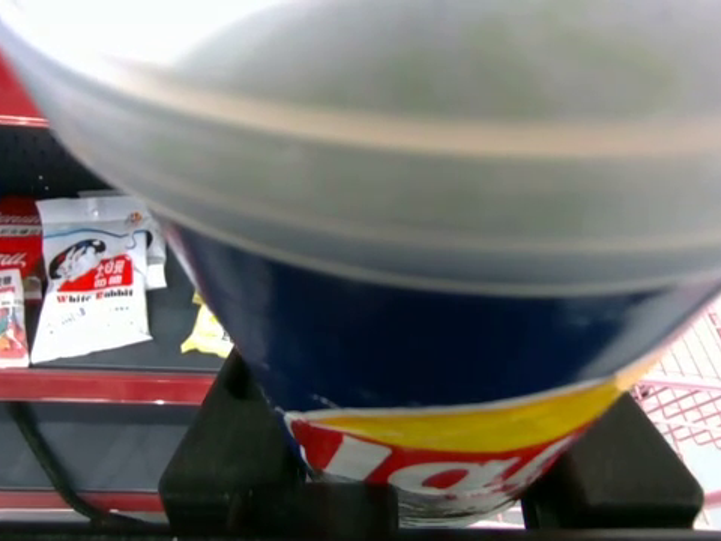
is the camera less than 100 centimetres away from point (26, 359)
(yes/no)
yes
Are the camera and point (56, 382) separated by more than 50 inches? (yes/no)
no
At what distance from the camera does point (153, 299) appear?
approximately 64.9 centimetres
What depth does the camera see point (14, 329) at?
approximately 59.3 centimetres
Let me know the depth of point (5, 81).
approximately 27.1 centimetres
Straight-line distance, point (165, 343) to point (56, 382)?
approximately 13.4 centimetres
